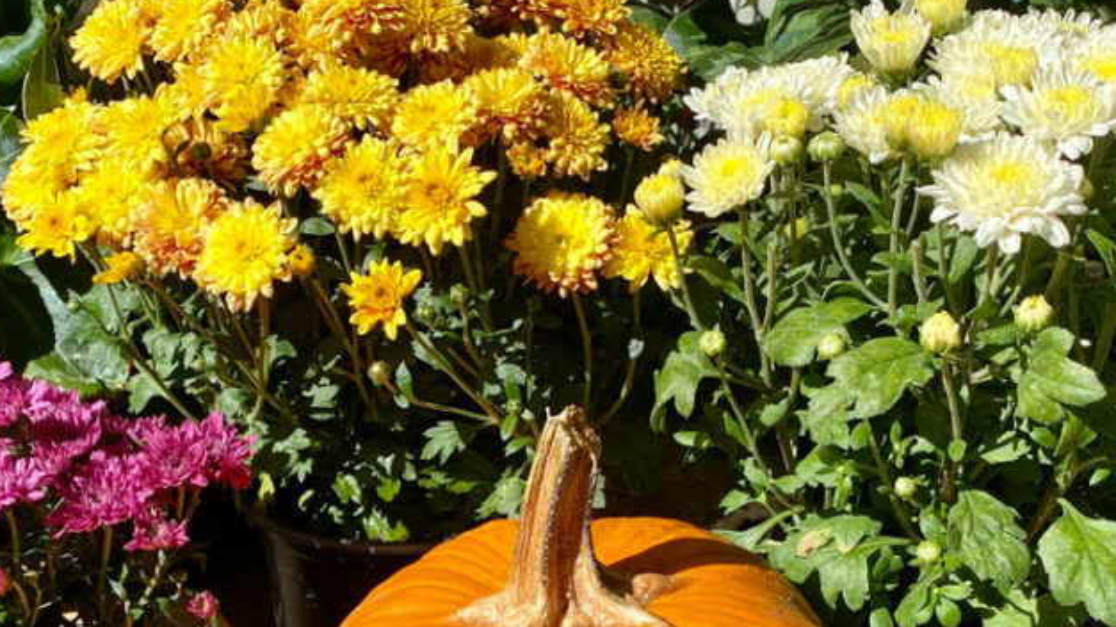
So how far away from us is the yellow mum plant in this picture? Tell me briefly.
From the viewpoint of this photo, the yellow mum plant is 98.8cm away.

